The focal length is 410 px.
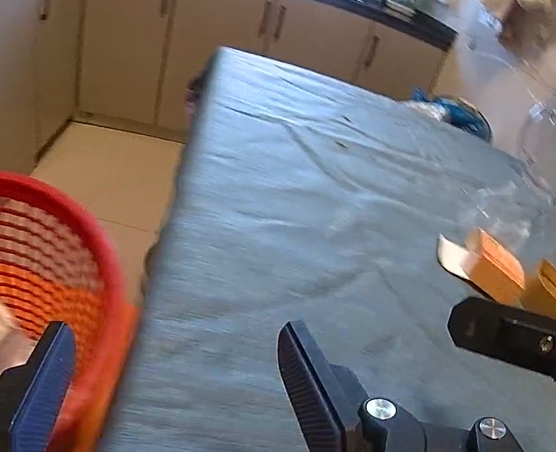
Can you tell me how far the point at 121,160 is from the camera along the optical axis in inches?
57.64

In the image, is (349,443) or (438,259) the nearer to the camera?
(349,443)

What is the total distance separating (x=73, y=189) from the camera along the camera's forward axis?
1.26m

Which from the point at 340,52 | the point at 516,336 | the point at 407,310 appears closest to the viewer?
the point at 516,336

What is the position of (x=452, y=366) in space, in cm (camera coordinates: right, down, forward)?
(12.2, 9.2, 24.3)

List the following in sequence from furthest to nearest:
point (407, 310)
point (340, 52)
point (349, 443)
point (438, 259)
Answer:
point (340, 52), point (438, 259), point (407, 310), point (349, 443)

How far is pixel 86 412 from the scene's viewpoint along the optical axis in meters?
0.15

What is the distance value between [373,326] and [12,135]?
121.4 centimetres

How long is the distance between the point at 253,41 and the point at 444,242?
4.215 ft

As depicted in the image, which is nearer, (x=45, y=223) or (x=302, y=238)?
(x=45, y=223)

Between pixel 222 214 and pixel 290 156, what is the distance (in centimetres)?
12.6

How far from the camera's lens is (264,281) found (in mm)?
240

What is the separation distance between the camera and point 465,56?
4.268ft

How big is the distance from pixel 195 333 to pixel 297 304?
0.220 ft

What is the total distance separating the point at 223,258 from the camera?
0.793 ft

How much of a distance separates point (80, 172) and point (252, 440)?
1.40 metres

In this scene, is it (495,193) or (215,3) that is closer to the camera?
(495,193)

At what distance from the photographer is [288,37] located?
140.0 centimetres

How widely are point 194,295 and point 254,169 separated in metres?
0.15

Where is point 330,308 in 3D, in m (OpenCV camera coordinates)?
(0.033, 0.050, 0.243)

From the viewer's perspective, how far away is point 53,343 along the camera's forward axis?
0.297ft

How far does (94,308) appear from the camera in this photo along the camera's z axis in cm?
20.0

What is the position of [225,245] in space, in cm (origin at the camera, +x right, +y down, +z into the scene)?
(-3.3, 1.2, 25.1)
